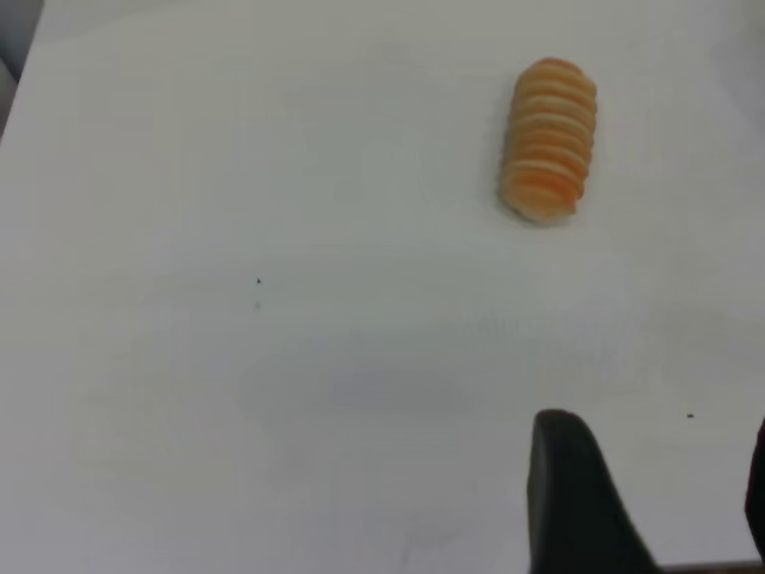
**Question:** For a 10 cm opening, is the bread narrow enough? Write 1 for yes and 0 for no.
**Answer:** 1

